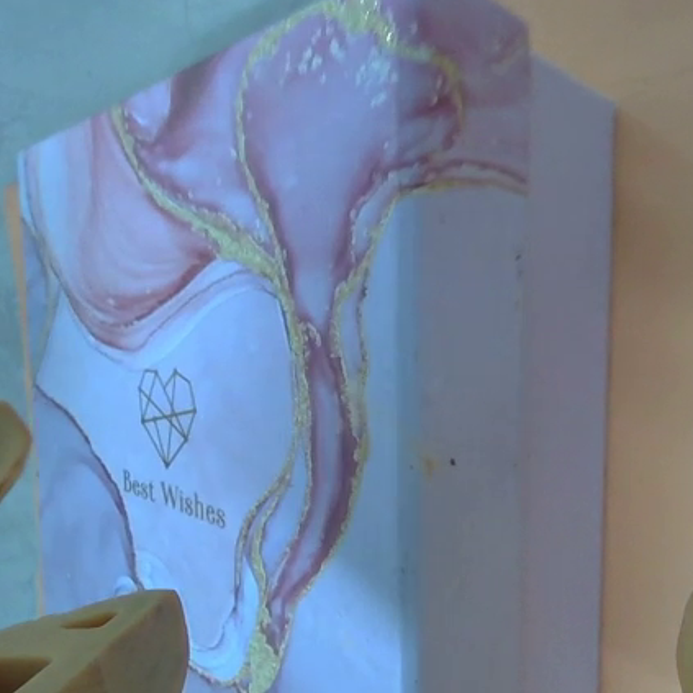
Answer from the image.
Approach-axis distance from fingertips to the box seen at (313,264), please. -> 3.1cm
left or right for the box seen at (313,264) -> left
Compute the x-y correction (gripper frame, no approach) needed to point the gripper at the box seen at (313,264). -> 1.9cm left, 4.4cm up
